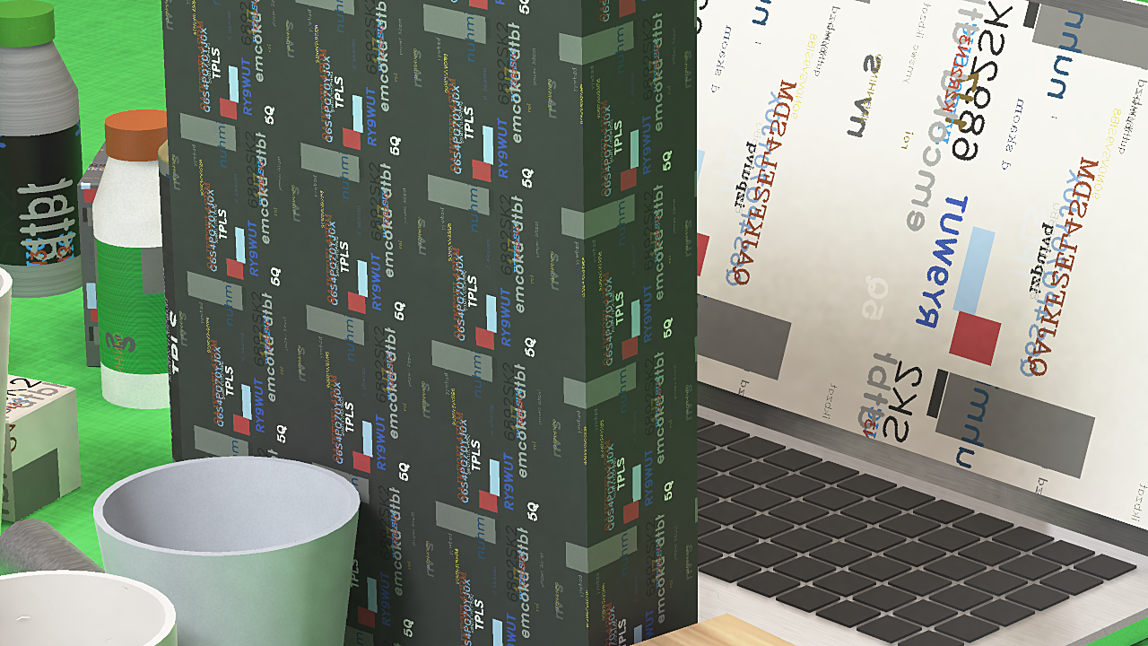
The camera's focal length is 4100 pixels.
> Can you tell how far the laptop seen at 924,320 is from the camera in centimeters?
That's 156 centimeters.
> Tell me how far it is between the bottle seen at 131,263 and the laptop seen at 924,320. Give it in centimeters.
Estimated: 32 centimeters.
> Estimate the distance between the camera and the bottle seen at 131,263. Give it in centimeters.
About 165 centimeters.
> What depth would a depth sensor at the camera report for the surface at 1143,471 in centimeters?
Maybe 148 centimeters.
